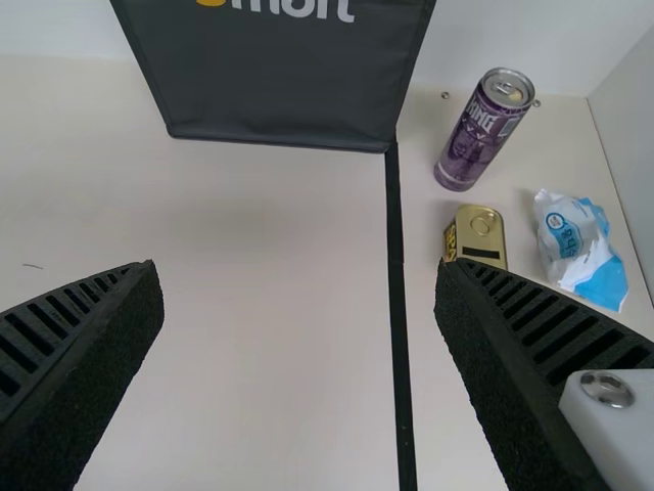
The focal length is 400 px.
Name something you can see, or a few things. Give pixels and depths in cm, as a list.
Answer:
- tin (478, 233): 44.8 cm

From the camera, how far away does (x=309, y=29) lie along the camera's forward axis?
0.385 meters

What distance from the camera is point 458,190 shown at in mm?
524

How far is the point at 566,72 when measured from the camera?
57.7cm

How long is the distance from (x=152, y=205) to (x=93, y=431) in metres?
0.447

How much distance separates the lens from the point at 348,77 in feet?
1.426

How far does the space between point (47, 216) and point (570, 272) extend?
601 mm

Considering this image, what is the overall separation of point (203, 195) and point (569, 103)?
1.832ft

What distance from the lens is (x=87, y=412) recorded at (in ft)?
0.250

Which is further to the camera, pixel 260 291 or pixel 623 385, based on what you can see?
pixel 260 291

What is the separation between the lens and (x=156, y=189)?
19.43 inches

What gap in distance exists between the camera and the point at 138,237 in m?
0.466

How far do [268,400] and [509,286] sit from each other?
0.355m

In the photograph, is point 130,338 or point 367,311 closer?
point 130,338

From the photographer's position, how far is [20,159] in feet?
1.637

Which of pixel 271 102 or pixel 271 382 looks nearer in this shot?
pixel 271 382

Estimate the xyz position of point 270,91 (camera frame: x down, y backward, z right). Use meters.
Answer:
(-0.175, -0.456, -0.066)

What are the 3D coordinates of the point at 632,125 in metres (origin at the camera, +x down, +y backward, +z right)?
(-0.158, -0.525, 0.402)
